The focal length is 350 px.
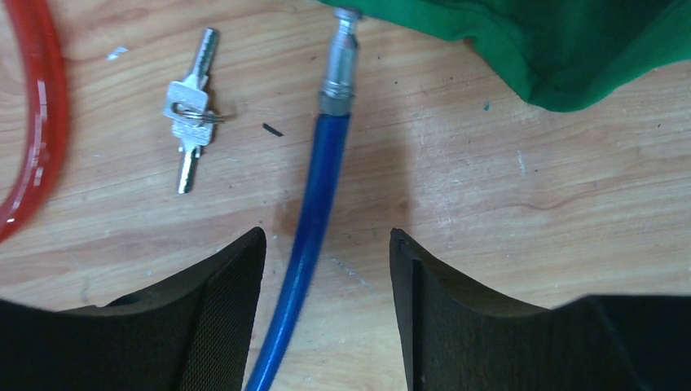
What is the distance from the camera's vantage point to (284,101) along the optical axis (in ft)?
0.494

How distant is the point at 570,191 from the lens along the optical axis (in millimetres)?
151

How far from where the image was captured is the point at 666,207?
0.150 metres

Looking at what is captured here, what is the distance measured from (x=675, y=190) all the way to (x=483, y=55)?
10.2 centimetres

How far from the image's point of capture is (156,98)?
0.154m

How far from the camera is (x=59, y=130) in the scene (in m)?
0.156

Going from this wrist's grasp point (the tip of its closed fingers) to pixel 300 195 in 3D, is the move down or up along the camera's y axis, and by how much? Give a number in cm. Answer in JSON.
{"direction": "up", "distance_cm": 1.9}

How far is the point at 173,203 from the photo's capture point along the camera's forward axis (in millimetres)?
165

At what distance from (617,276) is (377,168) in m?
0.120

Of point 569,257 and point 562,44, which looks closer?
point 562,44

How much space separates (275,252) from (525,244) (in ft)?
0.377

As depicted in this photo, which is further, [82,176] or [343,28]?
[82,176]

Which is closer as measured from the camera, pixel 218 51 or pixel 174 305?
pixel 174 305

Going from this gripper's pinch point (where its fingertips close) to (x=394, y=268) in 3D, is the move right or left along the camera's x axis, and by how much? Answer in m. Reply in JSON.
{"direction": "right", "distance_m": 0.026}

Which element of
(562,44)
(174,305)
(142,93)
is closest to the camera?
(174,305)

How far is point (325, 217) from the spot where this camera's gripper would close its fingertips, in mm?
12

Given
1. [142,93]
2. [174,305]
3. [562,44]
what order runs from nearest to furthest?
[174,305]
[562,44]
[142,93]

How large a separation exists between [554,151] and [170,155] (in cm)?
16.9

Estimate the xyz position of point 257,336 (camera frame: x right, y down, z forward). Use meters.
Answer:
(-0.043, 0.073, 0.178)

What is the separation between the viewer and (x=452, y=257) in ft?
0.530

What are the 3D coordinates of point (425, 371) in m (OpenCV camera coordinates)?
(0.021, 0.045, 0.088)

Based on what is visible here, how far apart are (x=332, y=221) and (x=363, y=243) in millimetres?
17

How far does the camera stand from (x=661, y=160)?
14.6cm

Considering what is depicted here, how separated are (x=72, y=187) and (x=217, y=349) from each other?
5.13 inches

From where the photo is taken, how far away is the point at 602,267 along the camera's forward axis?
15.8 centimetres

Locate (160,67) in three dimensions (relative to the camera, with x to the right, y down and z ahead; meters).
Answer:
(-0.079, -0.055, 0.151)

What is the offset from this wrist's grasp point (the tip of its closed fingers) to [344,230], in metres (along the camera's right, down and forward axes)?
(0.007, -0.003, 0.013)
